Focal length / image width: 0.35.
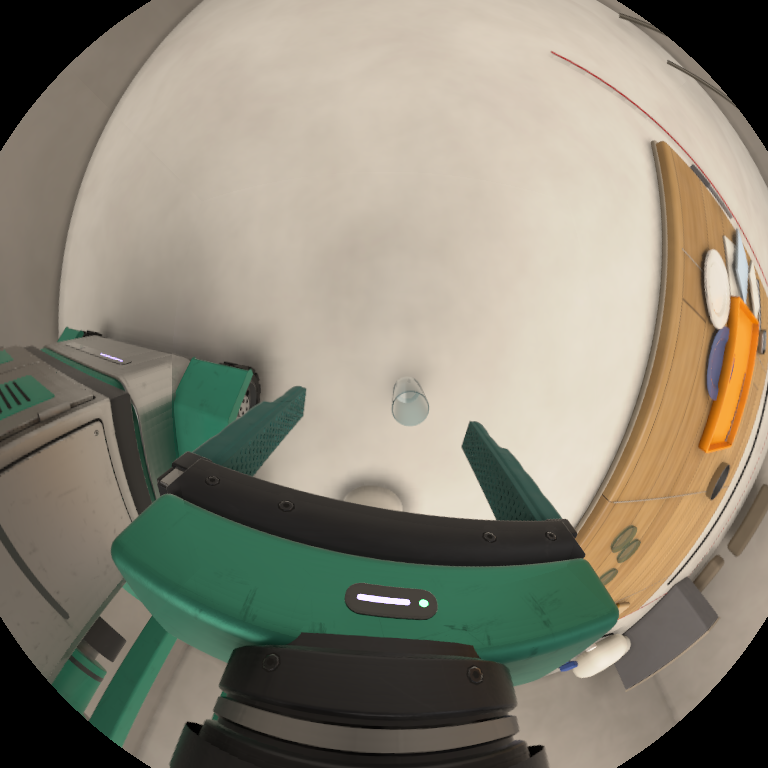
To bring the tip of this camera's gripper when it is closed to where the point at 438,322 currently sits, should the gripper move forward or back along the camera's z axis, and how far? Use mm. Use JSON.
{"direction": "forward", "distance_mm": 159}

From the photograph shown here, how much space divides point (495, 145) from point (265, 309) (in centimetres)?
45.1

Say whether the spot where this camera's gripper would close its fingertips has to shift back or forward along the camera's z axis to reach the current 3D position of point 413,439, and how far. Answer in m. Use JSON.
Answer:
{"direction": "forward", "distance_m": 0.205}

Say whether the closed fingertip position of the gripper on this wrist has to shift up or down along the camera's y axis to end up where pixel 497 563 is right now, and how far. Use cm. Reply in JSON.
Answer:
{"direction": "down", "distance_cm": 2.0}

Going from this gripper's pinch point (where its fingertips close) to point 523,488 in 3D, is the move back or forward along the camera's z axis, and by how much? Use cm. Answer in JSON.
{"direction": "back", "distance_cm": 9.2}

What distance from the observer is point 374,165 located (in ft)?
1.005

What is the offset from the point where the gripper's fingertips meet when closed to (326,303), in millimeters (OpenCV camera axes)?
(-82, -140, 156)

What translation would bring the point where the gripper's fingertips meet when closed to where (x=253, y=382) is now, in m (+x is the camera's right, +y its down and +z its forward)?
(-0.190, -0.029, 0.153)

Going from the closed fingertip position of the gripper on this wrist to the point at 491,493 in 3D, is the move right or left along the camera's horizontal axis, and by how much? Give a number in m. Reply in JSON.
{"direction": "right", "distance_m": 0.060}

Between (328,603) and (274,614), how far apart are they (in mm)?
11

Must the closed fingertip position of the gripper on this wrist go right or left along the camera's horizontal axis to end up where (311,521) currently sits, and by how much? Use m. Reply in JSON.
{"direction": "left", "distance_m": 0.020}

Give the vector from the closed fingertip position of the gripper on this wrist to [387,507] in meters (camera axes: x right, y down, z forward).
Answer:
(0.004, 0.161, 0.177)

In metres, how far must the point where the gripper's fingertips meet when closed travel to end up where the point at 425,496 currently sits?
0.296

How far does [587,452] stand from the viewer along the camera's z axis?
1.354ft

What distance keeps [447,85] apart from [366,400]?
1.894ft

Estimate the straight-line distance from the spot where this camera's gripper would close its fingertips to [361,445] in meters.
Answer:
0.224

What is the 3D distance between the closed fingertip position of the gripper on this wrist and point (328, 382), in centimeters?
20.5

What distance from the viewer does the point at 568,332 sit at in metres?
0.359

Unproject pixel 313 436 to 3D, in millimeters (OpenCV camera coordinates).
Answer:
(-112, 84, 415)

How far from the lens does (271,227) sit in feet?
1.095
